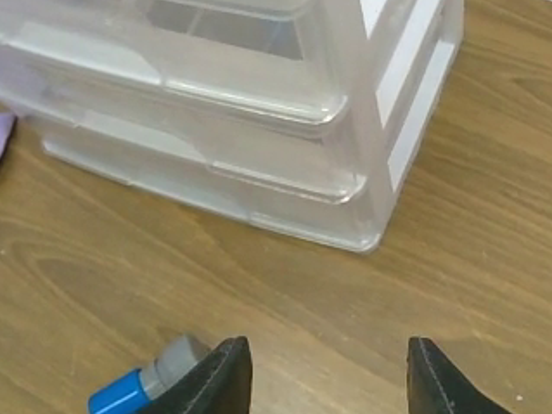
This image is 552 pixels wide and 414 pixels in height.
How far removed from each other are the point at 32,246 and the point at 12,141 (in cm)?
8.4

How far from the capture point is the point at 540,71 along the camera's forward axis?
413mm

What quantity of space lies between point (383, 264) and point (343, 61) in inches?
6.15

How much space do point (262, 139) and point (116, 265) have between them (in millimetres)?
163

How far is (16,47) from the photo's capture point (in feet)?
1.059

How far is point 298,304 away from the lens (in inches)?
15.09

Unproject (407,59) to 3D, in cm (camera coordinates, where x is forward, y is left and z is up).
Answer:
(34.0, -6.6, 7.3)

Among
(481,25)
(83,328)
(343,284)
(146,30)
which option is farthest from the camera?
(481,25)

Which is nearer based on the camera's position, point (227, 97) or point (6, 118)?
point (227, 97)

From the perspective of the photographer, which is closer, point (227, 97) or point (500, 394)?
point (227, 97)

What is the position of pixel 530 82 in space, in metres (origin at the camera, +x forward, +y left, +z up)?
(0.412, -0.157, 0.077)

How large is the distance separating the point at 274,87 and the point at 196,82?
1.48 inches

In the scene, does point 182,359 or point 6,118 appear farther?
point 6,118

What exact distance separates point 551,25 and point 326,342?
248 millimetres

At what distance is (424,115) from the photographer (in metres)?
0.389

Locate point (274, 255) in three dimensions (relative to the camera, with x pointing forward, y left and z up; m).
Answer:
(0.400, 0.000, -0.029)

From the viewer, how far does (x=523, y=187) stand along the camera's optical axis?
1.254ft

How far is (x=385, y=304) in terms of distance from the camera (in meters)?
0.371

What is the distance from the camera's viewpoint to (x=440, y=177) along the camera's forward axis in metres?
0.398

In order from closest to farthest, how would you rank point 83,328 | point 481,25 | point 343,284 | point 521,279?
point 521,279, point 343,284, point 83,328, point 481,25

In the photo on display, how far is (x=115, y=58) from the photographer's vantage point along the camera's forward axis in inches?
11.69

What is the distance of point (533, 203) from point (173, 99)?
0.688 feet

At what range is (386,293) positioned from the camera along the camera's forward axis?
0.373 m
